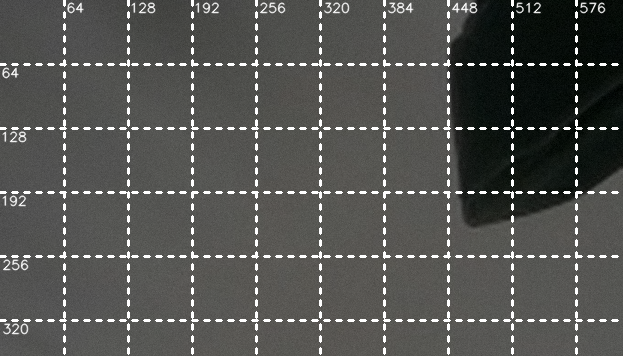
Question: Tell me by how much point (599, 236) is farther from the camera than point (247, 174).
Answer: 53 millimeters.

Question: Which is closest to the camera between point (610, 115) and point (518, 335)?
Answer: Point (610, 115).

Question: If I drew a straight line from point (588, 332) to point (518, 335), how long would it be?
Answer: 24 millimeters.

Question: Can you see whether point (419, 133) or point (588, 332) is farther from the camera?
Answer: Point (588, 332).

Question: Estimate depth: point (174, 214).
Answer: 182 millimeters.

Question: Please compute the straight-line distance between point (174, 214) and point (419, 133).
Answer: 61 millimeters.

